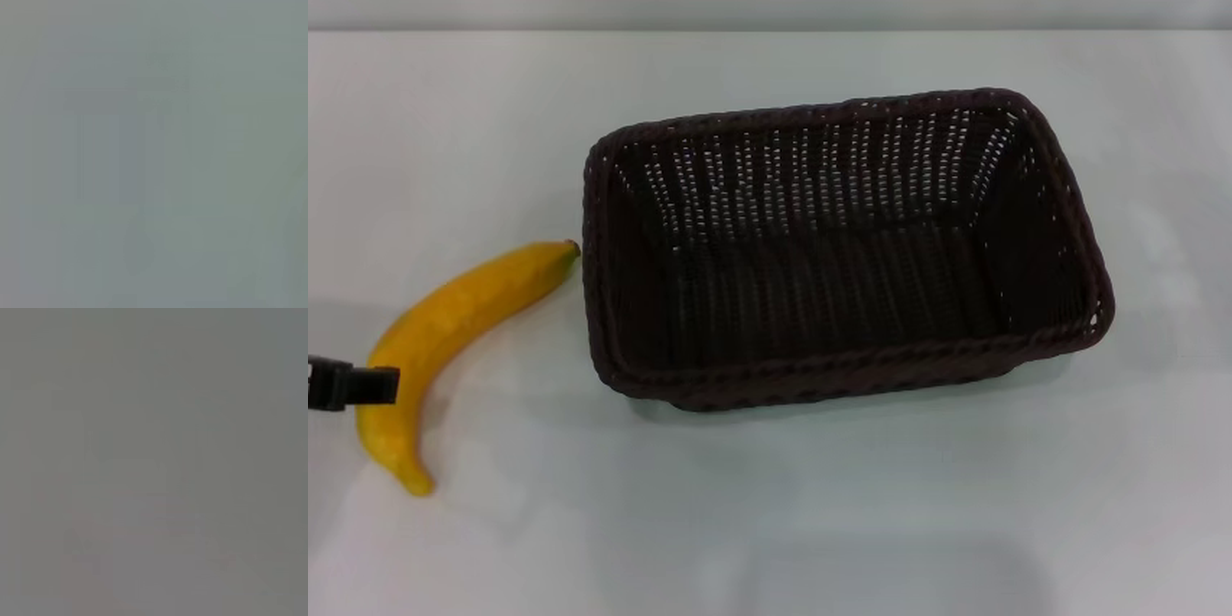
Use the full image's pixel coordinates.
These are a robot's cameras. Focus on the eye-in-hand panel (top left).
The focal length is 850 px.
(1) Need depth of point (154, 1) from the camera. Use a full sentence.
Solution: The z-distance from the camera to point (154, 1) is 349 mm.
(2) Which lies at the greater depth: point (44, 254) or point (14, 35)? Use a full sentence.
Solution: As for point (44, 254) and point (14, 35), the farther away is point (14, 35).
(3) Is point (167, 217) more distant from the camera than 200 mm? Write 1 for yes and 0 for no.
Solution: 1
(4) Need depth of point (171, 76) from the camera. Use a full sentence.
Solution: From the viewpoint of this photo, point (171, 76) is 329 mm away.
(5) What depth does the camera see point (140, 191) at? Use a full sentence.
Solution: By my estimate, point (140, 191) is 302 mm from the camera.
